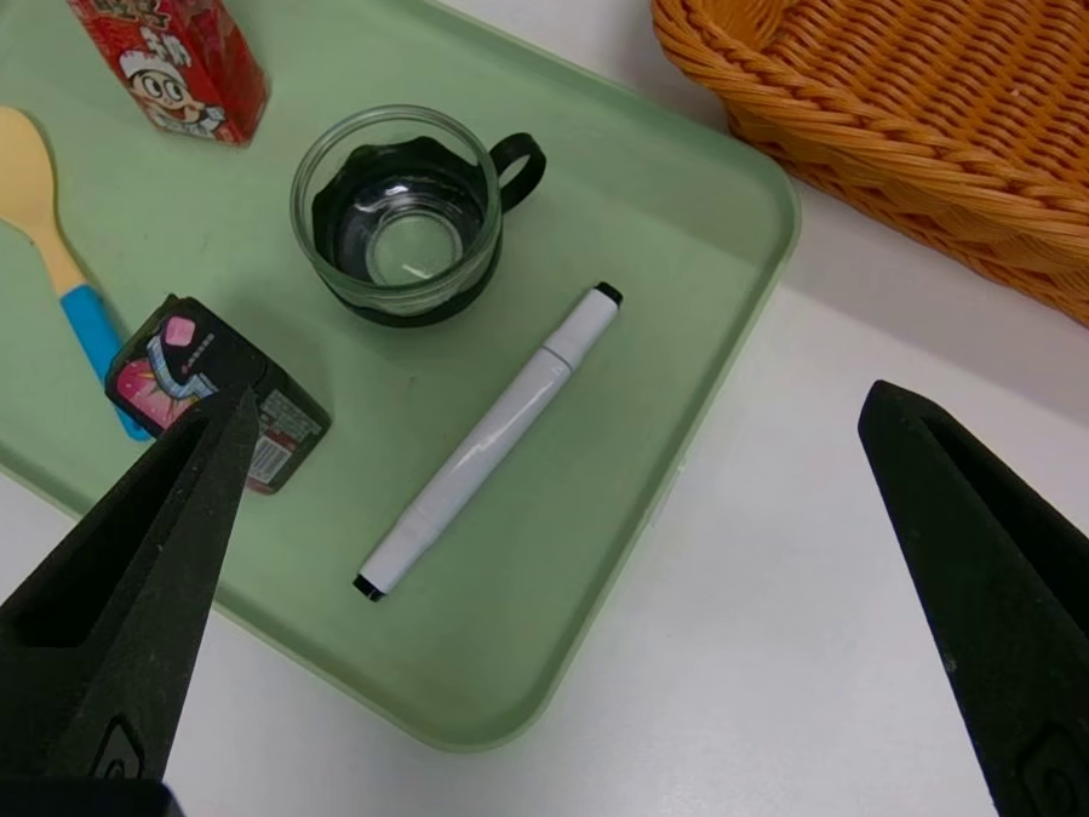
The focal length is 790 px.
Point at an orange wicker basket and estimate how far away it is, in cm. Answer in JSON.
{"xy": [1022, 125], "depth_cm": 32.1}
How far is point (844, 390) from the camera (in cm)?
31.5
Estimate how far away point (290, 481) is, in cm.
31.5
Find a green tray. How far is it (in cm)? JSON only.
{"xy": [662, 210], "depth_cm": 33.3}
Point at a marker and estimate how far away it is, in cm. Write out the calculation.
Position in the image: (506, 422)
Edge pixels: (364, 593), (615, 289)
Span in the image = √((615 − 364)² + (593 − 289)²) = 394 px
Physical span ≈ 15.2 cm
Depth = focal length × physical span ÷ span in the image = 790 × 15.2 ÷ 394 = 30.5 cm
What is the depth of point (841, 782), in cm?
28.3
